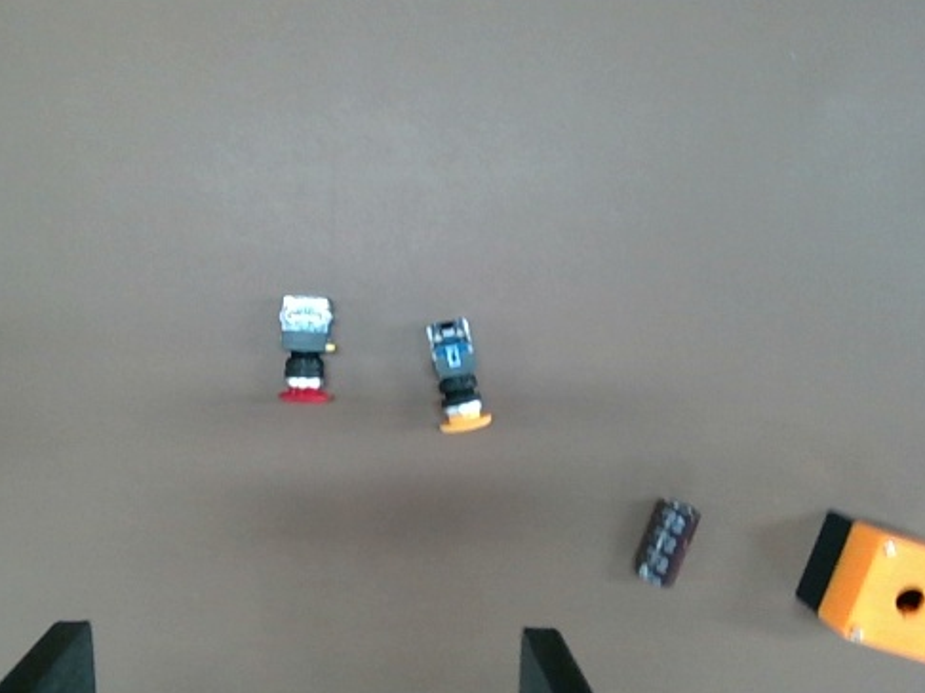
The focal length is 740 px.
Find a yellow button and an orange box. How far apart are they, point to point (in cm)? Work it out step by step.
Yellow button: at (457, 377), depth ≈ 53.8 cm
Orange box: at (885, 585), depth ≈ 51.9 cm
Offset across the image ≈ 33.7 cm
Depth offset = 53.8 − 51.9 = 1.9 cm
Total distance = √(offset across the image² + depth offset²) = √(33.7² + 1.9²) = 33.8 cm
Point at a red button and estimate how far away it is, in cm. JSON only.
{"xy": [305, 349], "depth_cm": 54.3}
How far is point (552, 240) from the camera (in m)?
0.549
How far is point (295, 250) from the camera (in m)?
0.556
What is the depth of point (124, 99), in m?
0.542
